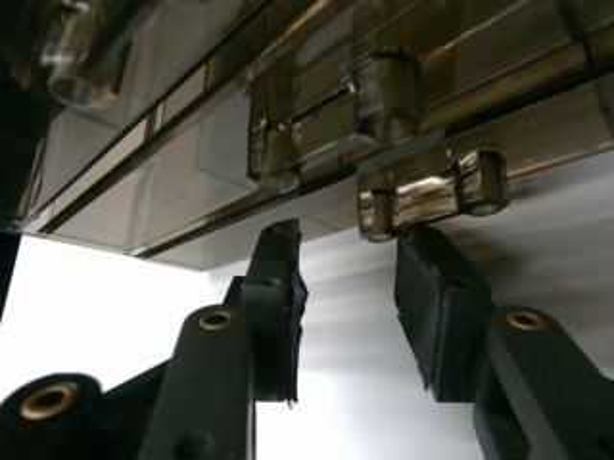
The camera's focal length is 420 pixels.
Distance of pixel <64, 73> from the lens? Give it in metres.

around 0.058 metres

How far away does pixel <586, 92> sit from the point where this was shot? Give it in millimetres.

around 58 millimetres

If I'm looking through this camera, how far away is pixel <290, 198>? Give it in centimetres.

around 9.4 centimetres

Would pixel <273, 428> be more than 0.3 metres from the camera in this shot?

nope

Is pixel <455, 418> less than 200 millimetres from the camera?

yep

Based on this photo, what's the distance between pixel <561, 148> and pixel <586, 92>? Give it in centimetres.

around 1.9 centimetres

